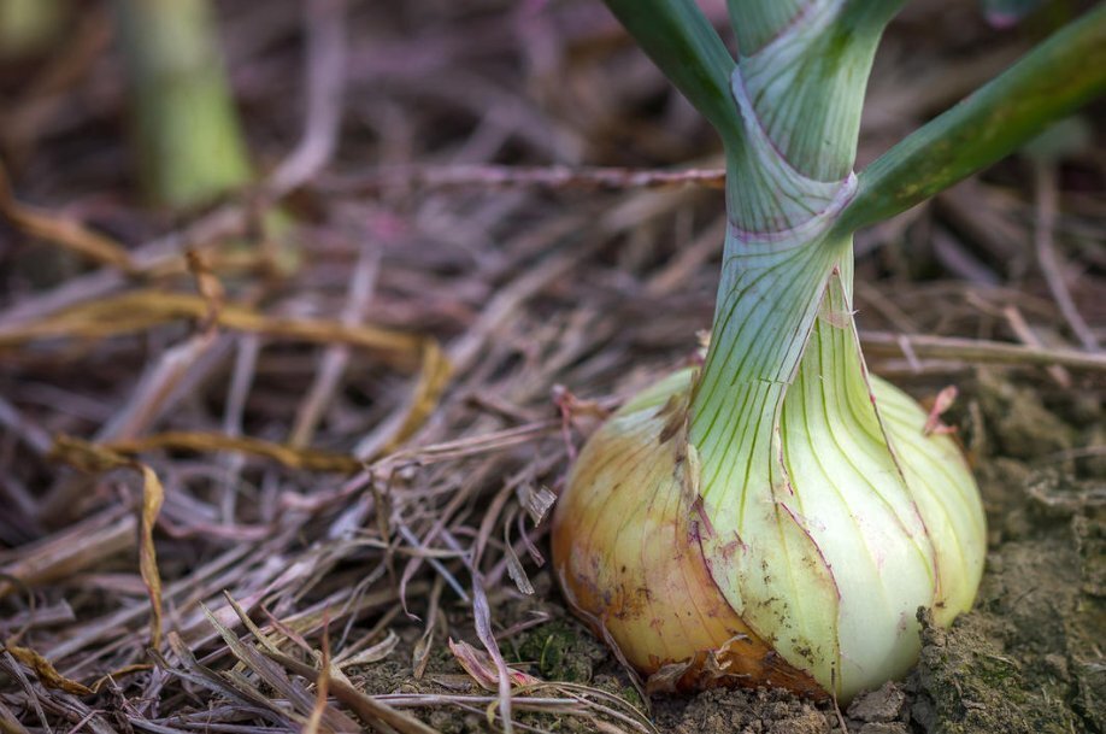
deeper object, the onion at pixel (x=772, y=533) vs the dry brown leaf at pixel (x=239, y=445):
dry brown leaf
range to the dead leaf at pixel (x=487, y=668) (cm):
30
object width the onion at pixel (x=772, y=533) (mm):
83
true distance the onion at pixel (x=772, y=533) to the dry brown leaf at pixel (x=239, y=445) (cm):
15
